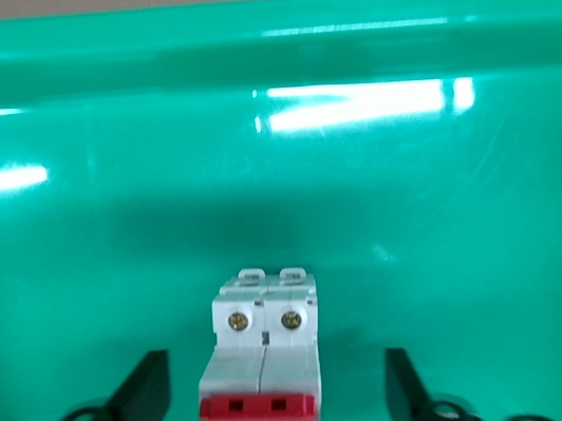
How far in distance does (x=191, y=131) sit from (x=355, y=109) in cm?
6.9

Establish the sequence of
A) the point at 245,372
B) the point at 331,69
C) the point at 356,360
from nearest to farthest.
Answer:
the point at 245,372 < the point at 331,69 < the point at 356,360

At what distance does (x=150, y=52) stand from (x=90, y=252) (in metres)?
0.089

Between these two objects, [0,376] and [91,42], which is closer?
[91,42]

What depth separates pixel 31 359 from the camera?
0.188 metres

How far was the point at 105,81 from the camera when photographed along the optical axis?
0.162 m

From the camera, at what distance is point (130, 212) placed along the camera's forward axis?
178mm

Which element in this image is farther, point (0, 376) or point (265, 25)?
point (0, 376)

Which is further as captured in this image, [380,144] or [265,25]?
[380,144]

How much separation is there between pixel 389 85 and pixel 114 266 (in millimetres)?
140

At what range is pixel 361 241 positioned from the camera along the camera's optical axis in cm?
17.4

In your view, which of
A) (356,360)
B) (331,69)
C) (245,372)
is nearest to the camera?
(245,372)

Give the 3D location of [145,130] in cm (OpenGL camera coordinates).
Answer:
(-5.6, 3.3, -17.3)

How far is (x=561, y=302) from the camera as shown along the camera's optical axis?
17.2 centimetres

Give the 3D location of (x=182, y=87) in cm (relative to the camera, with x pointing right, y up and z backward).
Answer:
(-3.9, 5.0, -16.6)

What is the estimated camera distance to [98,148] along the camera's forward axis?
6.89 inches

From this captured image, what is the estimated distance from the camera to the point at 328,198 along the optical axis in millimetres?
173

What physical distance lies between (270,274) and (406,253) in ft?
0.194

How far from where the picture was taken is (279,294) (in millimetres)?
150

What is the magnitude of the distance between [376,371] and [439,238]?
6.6 cm

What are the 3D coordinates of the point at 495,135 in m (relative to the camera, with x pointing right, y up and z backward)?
(0.090, 0.031, -0.166)

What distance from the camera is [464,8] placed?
0.444 feet

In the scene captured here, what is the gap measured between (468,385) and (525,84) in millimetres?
134
